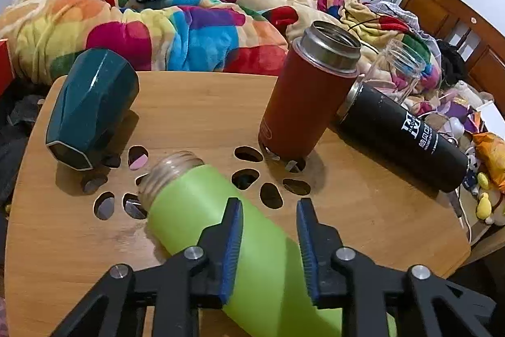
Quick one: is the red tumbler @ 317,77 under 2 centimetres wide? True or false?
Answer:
false
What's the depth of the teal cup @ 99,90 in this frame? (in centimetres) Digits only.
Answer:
16.0
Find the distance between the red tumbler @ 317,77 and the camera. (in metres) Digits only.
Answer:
0.179
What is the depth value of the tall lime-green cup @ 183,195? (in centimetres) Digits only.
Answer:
13.6
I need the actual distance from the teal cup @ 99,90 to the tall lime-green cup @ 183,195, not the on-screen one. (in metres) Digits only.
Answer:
0.113
